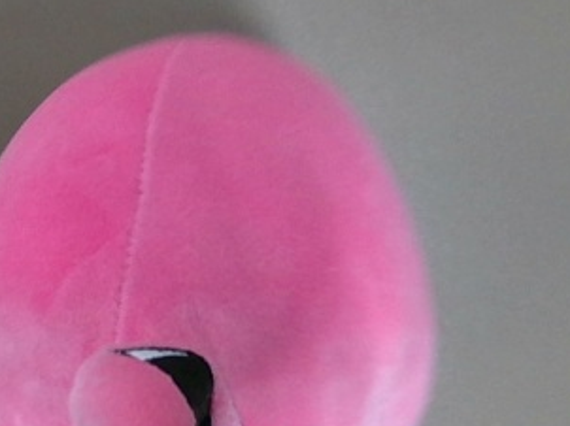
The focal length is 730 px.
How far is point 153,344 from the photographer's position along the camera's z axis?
159 millimetres

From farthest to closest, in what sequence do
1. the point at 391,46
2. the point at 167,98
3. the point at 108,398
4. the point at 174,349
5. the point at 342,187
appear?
the point at 391,46, the point at 342,187, the point at 167,98, the point at 174,349, the point at 108,398

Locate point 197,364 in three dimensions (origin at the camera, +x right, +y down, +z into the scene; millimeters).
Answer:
(-18, 31, 147)

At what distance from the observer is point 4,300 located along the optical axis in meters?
0.17

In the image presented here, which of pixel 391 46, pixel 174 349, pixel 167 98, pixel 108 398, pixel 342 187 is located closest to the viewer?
pixel 108 398

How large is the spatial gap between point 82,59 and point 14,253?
14.5 centimetres

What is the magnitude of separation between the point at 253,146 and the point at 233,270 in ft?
0.16

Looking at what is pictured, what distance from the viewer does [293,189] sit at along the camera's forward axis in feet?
0.70

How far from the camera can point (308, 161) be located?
0.24 m

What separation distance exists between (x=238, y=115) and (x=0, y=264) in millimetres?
84

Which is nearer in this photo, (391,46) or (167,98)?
(167,98)

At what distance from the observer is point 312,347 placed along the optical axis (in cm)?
18.0

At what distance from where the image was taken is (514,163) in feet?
1.06

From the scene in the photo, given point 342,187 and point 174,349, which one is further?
point 342,187

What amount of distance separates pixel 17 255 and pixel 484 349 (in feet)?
0.73

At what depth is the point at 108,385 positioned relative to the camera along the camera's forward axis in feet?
0.40

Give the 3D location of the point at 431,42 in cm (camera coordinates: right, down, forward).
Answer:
(6.0, -7.2, 31.3)

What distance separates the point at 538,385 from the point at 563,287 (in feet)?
0.15

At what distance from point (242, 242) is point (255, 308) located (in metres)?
0.02

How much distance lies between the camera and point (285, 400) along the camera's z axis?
169mm

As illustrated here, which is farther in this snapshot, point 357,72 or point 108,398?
point 357,72

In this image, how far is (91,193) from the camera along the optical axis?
0.19 m

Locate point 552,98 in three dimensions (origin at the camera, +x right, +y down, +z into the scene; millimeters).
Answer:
(111, -48, 320)
